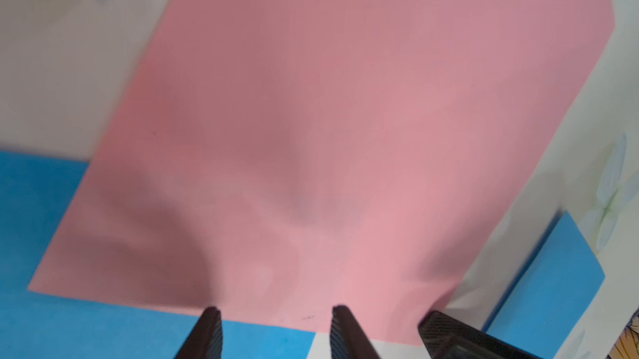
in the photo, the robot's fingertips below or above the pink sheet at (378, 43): Below.
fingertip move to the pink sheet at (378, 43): Right by 3.0 cm; up by 7.1 cm; forward by 3.8 cm.
